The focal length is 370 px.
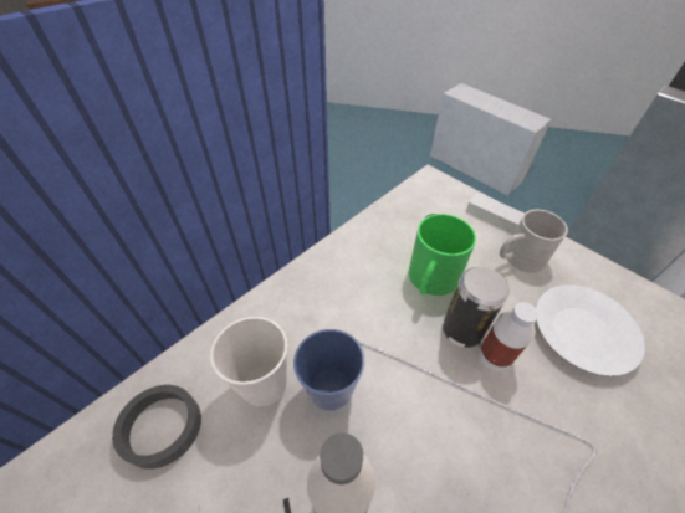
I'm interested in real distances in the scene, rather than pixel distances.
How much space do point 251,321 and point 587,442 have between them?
18.23 inches

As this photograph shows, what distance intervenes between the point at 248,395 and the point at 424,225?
14.41 inches

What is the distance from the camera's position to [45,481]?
0.443 m

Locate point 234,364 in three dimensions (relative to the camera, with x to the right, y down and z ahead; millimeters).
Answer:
(-140, 142, 488)

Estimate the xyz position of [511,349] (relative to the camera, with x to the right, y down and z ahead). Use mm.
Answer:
(226, 125, 479)

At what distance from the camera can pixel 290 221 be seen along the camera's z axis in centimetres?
117.9

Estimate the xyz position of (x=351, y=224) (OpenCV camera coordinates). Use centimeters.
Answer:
(1.8, -6.3, 73.5)

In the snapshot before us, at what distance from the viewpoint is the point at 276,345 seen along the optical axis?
48.9cm

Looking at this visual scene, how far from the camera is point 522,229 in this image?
0.619 metres

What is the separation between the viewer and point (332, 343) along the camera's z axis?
490mm

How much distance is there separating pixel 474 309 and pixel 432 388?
130 millimetres

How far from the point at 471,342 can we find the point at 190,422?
395mm

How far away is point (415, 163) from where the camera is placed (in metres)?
2.360

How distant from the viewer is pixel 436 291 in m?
0.611

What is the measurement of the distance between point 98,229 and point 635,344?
96.4 centimetres

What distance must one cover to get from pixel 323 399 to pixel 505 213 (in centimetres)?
51.6

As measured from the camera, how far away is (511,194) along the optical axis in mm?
2167

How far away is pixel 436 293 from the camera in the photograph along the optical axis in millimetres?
616
